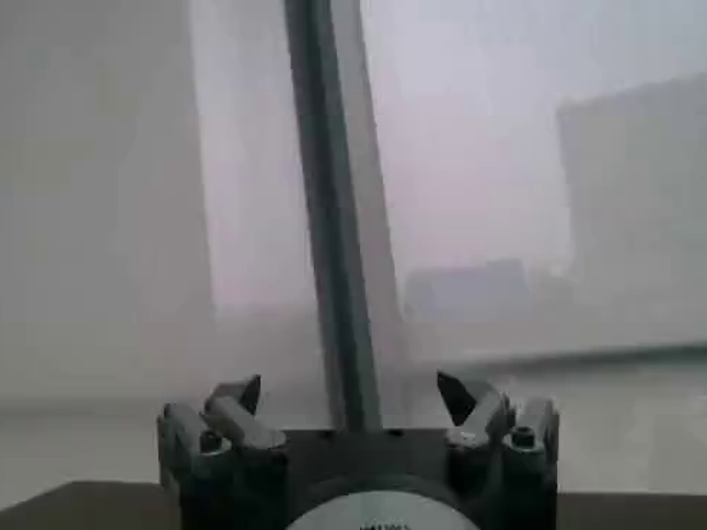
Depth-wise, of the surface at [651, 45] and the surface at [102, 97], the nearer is the surface at [651, 45].
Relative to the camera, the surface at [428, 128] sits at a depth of 88.6 centimetres.
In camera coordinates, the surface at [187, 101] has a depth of 104.9 centimetres.
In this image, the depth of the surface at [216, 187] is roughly 101.9 centimetres.
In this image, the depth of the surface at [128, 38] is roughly 110.7 centimetres.
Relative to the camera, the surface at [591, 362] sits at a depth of 77.9 centimetres.
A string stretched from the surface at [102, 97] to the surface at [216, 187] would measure 41.3 centimetres.
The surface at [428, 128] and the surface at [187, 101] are 55.3 centimetres apart.
